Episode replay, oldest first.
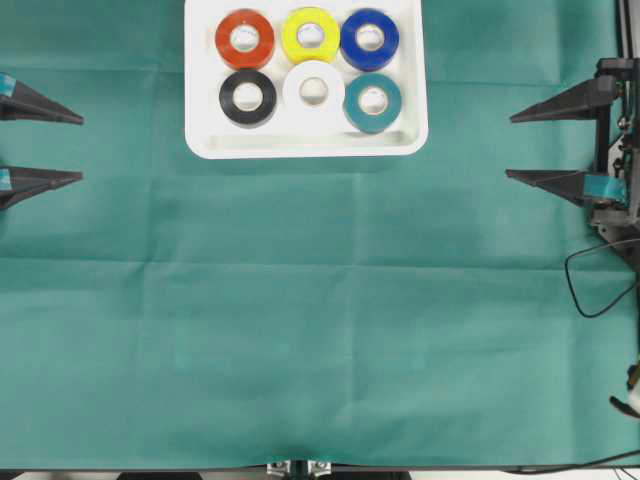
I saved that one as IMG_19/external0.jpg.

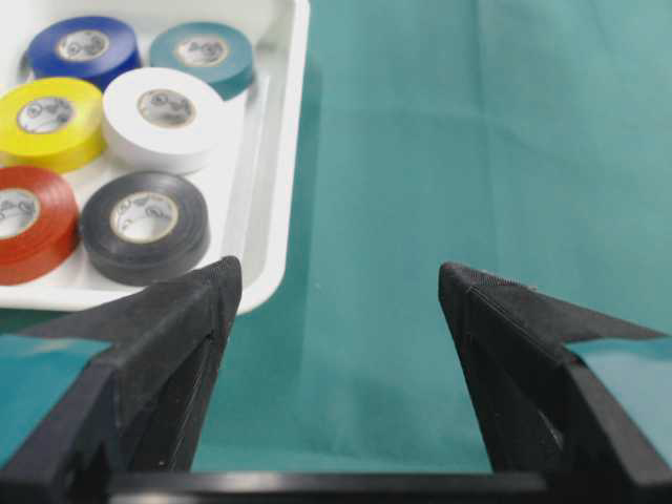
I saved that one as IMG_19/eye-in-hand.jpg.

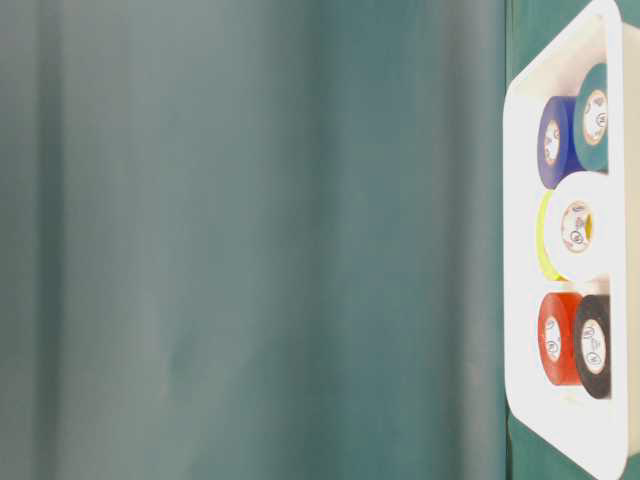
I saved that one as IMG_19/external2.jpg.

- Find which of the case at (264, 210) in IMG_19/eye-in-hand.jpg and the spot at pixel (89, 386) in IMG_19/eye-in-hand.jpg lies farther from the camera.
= case at (264, 210) in IMG_19/eye-in-hand.jpg
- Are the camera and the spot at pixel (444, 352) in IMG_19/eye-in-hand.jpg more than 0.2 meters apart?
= Yes
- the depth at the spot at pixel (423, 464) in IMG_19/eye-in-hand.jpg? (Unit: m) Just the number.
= 0.314
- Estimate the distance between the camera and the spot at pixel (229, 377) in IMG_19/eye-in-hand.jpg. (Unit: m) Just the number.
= 0.336
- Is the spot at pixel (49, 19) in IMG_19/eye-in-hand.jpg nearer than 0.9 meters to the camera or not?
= Yes
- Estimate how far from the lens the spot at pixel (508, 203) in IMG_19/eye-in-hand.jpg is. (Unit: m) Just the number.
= 0.419
